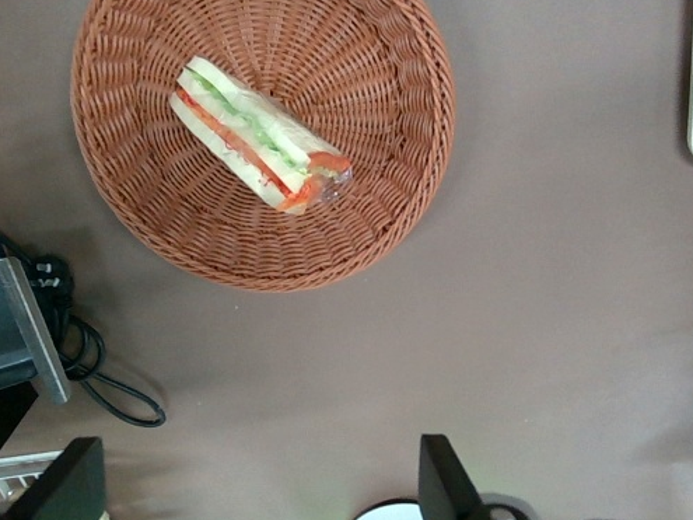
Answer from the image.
Depth estimate for the spot at pixel x=665, y=359, please. Report lengths in inches.
About 23.5in from the camera.
The spot at pixel x=105, y=45 or the spot at pixel x=566, y=107: which one is nearer the camera?
The spot at pixel x=105, y=45 is the nearer one.
Estimate the camera's range to the spot at pixel x=641, y=35. Report lengths in inches.
About 17.3in from the camera.
Guess how far the spot at pixel x=646, y=289 is from the lens. Report lengths in inches.
Somewhere near 21.8in.
From the spot at pixel x=641, y=35, how far is the spot at pixel x=566, y=107 in inches?
About 3.0in apart.
